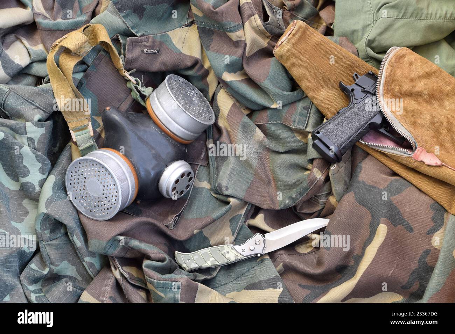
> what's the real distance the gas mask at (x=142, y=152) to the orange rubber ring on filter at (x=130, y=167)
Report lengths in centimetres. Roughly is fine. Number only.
3
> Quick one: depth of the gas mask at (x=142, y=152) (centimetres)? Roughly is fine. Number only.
81
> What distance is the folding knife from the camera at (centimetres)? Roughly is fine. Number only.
83
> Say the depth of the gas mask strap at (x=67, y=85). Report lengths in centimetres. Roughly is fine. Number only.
81
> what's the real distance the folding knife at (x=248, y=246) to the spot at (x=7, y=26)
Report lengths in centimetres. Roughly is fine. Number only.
47
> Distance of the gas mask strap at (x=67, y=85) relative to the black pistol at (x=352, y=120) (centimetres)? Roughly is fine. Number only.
40
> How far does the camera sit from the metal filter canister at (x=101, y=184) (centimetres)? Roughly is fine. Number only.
77
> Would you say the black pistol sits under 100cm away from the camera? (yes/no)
Yes
